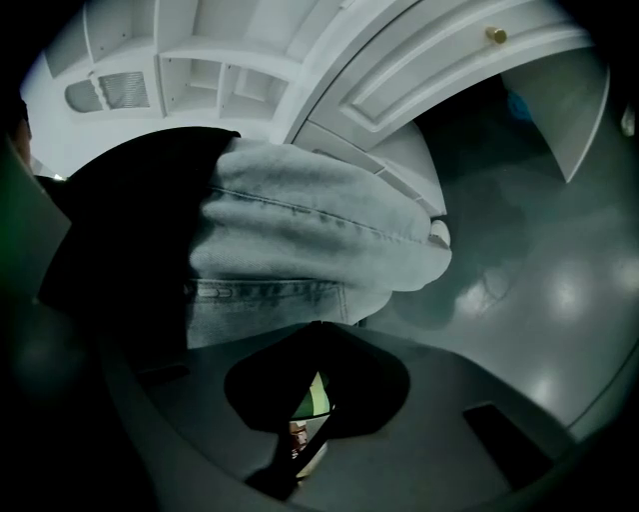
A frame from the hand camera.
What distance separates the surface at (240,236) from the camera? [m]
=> Looks like 0.123 m.
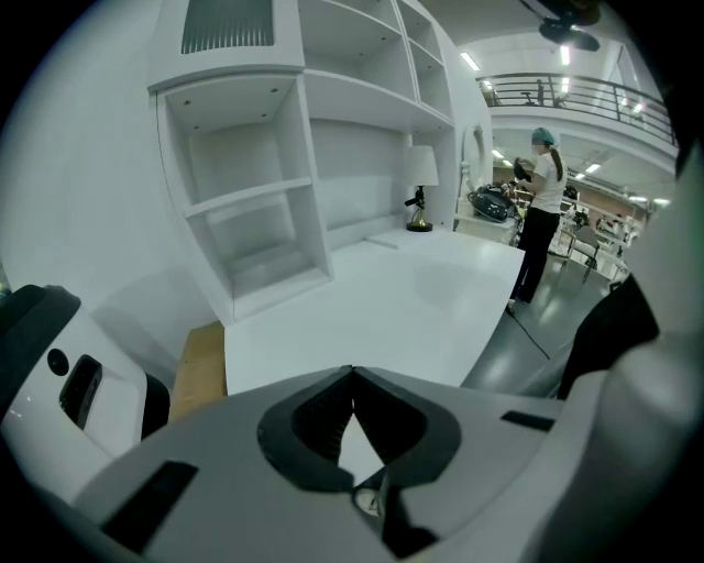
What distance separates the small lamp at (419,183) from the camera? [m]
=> Looks like 0.695 m.
